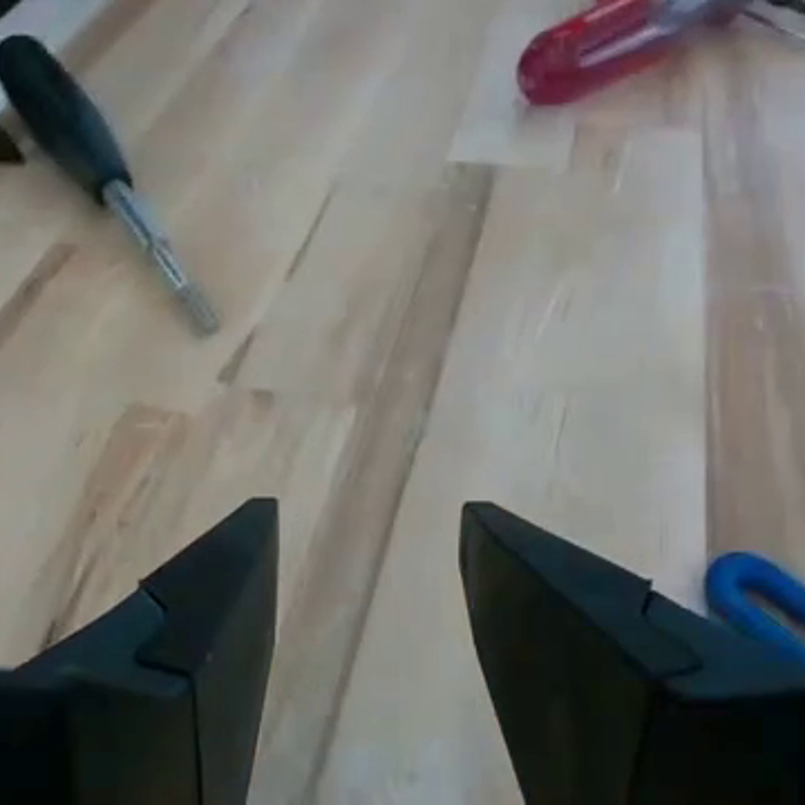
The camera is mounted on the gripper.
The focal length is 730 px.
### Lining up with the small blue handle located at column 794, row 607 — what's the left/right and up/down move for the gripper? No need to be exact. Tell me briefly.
Just 9 centimetres right and 3 centimetres down.

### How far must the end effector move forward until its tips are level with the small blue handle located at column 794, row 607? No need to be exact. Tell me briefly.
Around 3 centimetres to go.

